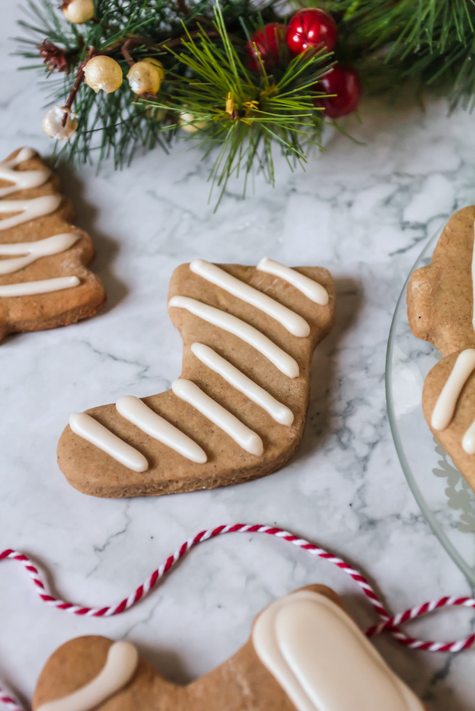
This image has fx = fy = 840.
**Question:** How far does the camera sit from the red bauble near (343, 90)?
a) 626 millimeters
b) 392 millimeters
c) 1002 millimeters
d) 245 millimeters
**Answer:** d)

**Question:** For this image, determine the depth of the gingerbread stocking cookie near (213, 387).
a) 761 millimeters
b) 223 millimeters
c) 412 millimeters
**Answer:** b)

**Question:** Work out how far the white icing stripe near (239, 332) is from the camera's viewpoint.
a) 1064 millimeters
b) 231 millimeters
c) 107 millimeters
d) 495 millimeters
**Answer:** b)

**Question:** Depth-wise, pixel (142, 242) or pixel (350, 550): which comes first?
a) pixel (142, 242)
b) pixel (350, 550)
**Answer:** b)

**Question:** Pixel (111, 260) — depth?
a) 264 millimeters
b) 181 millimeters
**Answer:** a)

